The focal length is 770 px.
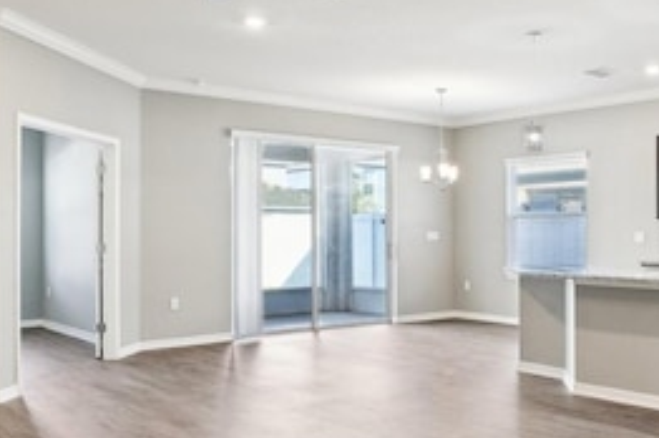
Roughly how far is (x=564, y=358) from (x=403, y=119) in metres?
4.91

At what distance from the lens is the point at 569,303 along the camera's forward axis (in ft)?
18.5

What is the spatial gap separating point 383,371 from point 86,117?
3406mm

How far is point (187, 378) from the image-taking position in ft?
21.8

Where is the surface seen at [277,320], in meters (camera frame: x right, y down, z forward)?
(-0.60, 1.28, 9.85)

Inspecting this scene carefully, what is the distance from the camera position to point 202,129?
28.5 feet

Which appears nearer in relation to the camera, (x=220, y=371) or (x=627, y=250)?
(x=220, y=371)

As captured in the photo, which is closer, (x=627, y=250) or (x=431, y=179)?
(x=627, y=250)

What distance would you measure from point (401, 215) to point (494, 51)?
386 centimetres

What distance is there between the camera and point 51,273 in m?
9.92

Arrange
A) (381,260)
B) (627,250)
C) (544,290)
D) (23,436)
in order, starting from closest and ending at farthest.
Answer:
(23,436)
(544,290)
(627,250)
(381,260)

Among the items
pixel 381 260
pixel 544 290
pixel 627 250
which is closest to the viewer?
pixel 544 290

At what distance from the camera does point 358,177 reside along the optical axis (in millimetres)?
10241

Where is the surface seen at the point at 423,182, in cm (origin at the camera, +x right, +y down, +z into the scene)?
(130, -49, 1039)

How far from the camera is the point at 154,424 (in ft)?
17.0

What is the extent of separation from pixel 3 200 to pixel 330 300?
539 centimetres

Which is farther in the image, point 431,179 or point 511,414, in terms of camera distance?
point 431,179

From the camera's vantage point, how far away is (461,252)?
10.5 metres

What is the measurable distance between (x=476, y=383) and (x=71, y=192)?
5.35 meters

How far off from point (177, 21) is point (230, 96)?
2751 mm

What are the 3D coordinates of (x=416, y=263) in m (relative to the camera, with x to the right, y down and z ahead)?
(1.19, 0.59, 10.26)

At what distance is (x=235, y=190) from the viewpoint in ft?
29.1

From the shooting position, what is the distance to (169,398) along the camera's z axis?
5904 millimetres
